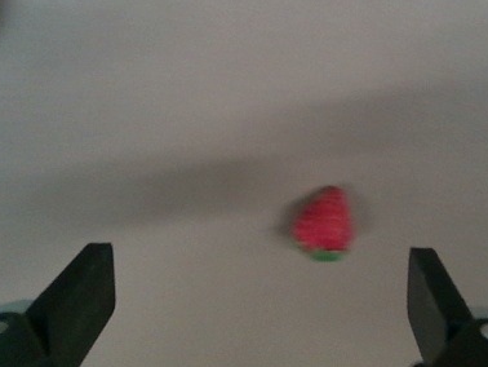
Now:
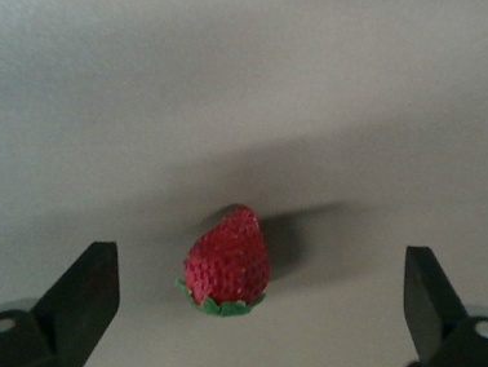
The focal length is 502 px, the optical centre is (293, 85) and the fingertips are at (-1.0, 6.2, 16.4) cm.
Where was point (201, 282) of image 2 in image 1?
[309, 237]
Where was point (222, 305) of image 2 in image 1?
[322, 253]
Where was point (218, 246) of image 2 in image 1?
[322, 213]
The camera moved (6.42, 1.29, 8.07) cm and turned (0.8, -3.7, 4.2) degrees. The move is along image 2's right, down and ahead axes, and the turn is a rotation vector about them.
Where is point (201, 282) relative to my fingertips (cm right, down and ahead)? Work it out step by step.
Same point in image 1: (309, 237)
Lens distortion: small
Without the rotation = (309, 237) rotated by (-0.8, 3.7, -4.2) degrees = (353, 243)
Disparity in x = 353 - 201 = 152 px
Pixels from centre = 353 - 293 = 60 px
Depth = (focal length × move right - pixels from centre × move ahead) / disparity = (502 × 6.42 - 60 × 8.07) / 152 = (3222.84 - 484.2) / 152 = 2738.64 / 152 = 18.0 cm
Right of the camera = (x - centre x) × depth / focal length = (201 - 293) × 18.0 / 502 = -3.3 cm
Down from the camera = (y - centre y) × depth / focal length = (282 - 85) × 18.0 / 502 = 7.1 cm
Offset = (right, down, depth) - fingertips = (-3.3, 7.1, 18.0) - (-1.0, 6.2, 16.4) = (-2.3, 0.9, 1.6) cm
If I closed now, would that point be between the fingertips? maybe
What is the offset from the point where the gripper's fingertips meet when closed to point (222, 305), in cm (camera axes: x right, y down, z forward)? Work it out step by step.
Same point in image 1: (322, 253)
Lens distortion: small
Without the rotation = (322, 253) rotated by (-0.8, 3.7, -4.2) degrees = (368, 258)
Disparity in x = 368 - 222 = 146 px
Pixels from centre = 368 - 293 = 75 px
Depth = (focal length × move right - pixels from centre × move ahead) / disparity = (502 × 6.42 - 75 × 8.07) / 146 = (3222.84 - 605.25) / 146 = 2617.59 / 146 = 17.9 cm
Right of the camera = (x - centre x) × depth / focal length = (222 - 293) × 17.9 / 502 = -2.5 cm
Down from the camera = (y - centre y) × depth / focal length = (305 - 85) × 17.9 / 502 = 7.8 cm
Offset = (right, down, depth) - fingertips = (-2.5, 7.8, 17.9) - (-1.0, 6.2, 16.4) = (-1.5, 1.6, 1.5) cm
If I closed now, would that point be between the fingertips? maybe
